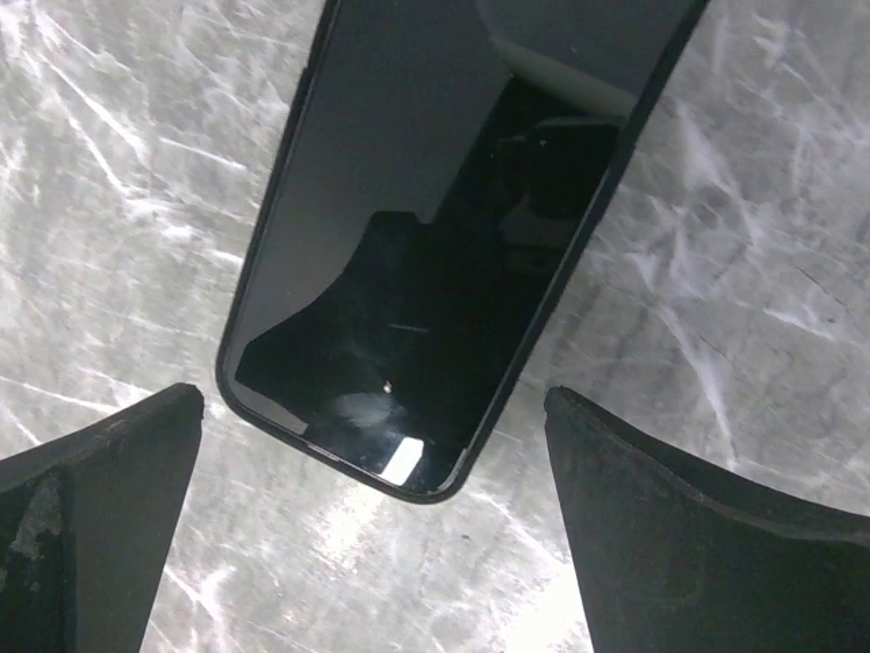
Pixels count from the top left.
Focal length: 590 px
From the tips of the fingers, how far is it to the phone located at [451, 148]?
~6.4 cm

